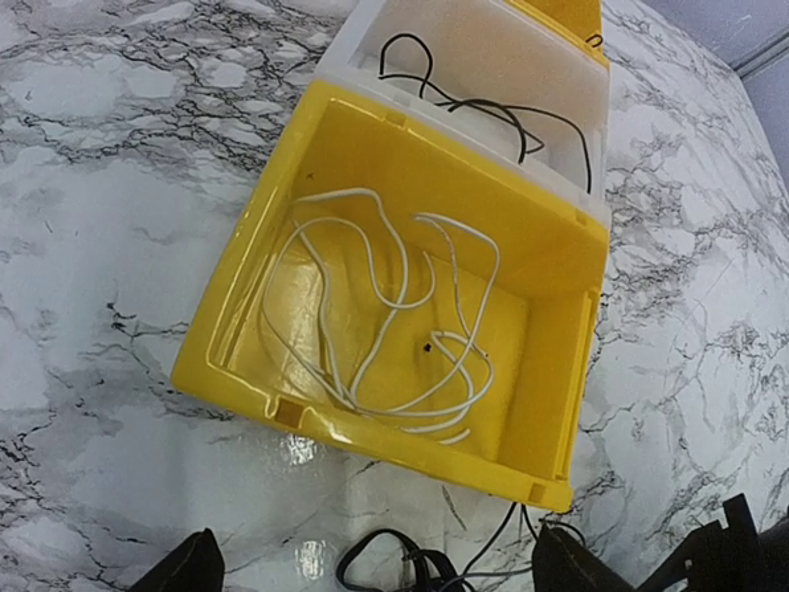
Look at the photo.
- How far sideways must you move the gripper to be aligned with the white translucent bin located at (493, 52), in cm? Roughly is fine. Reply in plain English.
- The sideways correction needed to align the end effector with the white translucent bin located at (493, 52) is 7 centimeters right.
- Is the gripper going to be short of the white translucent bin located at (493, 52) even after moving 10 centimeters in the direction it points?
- Yes.
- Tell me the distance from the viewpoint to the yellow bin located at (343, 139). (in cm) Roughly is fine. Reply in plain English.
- The yellow bin located at (343, 139) has a depth from the camera of 16 centimeters.
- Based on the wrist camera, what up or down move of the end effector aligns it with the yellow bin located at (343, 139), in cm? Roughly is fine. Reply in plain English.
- In the wrist view, the vertical jog that puts the tool tip in line with the yellow bin located at (343, 139) is 8 centimeters up.
